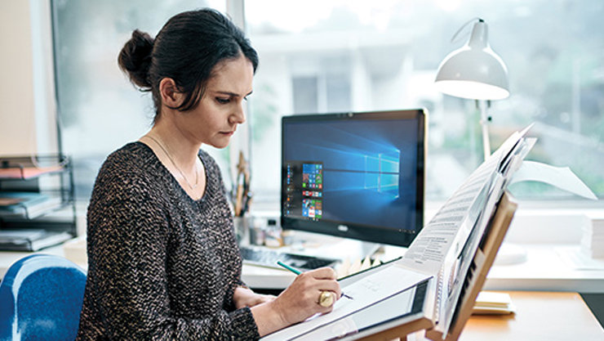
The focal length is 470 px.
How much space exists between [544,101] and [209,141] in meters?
1.50

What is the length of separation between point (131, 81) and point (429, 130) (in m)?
1.30

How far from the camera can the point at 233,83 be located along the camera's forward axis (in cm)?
104

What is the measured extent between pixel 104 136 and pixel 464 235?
1.90 metres

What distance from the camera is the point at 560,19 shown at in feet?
6.26

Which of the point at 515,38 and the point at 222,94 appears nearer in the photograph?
the point at 222,94

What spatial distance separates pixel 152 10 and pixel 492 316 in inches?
74.5

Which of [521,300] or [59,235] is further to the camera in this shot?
[59,235]

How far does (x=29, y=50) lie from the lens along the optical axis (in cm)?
214

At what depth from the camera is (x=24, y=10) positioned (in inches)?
83.7

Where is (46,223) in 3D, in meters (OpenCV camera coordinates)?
(-1.19, 0.25, 2.16)

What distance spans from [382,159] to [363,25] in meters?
0.85

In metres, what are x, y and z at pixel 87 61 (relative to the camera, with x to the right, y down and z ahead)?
(-1.02, -0.52, 2.22)

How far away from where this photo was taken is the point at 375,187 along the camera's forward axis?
147cm

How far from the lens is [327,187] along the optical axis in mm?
1573

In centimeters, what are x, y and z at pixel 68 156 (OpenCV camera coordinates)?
(-103, -6, 205)

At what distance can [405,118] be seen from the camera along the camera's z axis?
140cm

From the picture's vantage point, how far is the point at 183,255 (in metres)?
1.00

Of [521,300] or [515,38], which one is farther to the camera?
[515,38]

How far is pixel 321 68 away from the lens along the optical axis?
2.12m

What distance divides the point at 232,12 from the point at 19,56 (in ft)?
3.33

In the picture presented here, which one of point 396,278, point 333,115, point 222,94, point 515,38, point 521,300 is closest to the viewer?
point 396,278

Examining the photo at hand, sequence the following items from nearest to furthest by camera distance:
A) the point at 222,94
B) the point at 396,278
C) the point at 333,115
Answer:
the point at 396,278, the point at 222,94, the point at 333,115
